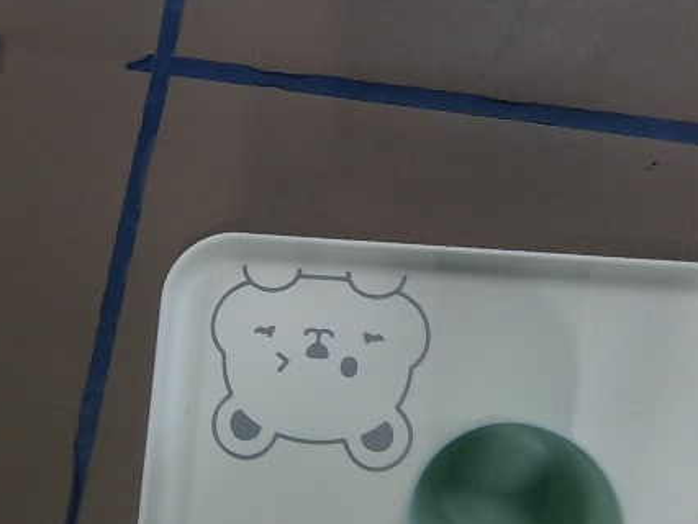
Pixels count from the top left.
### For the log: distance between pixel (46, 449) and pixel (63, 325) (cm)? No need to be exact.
6

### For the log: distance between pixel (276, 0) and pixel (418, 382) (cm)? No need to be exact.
20

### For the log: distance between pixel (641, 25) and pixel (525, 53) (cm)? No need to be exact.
6

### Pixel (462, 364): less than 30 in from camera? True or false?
true

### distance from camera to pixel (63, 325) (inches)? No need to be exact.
15

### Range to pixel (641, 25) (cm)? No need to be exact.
35

